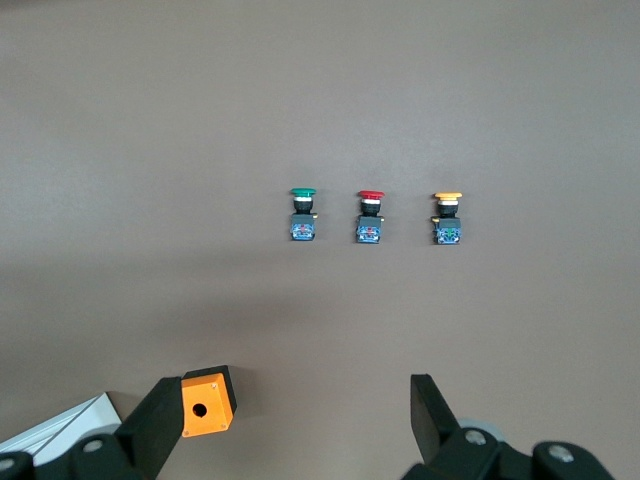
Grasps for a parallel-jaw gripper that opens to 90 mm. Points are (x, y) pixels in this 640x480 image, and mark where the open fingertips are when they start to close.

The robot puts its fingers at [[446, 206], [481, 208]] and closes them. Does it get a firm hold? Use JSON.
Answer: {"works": false, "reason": "finger_hits_object"}

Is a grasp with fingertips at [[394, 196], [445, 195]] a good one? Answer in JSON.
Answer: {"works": false, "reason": "finger_hits_object"}

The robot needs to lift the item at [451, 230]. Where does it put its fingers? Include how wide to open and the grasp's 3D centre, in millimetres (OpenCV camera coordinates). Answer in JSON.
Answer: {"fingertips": [[426, 219], [461, 218]], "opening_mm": 55, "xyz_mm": [188, -35, 598]}

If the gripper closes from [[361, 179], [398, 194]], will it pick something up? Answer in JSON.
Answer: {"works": false, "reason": "slips"}

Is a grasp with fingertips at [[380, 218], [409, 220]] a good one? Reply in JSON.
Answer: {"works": false, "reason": "finger_hits_object"}

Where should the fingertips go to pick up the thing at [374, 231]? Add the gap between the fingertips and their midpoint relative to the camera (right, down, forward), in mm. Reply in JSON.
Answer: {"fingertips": [[351, 215], [387, 219]], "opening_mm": 55, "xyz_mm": [73, -38, 600]}

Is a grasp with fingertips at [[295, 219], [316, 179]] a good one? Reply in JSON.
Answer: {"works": false, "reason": "finger_hits_object"}

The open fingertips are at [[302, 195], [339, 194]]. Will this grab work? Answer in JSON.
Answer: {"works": false, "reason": "finger_hits_object"}

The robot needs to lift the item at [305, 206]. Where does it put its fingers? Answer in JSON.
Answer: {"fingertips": [[287, 213], [323, 213]]}

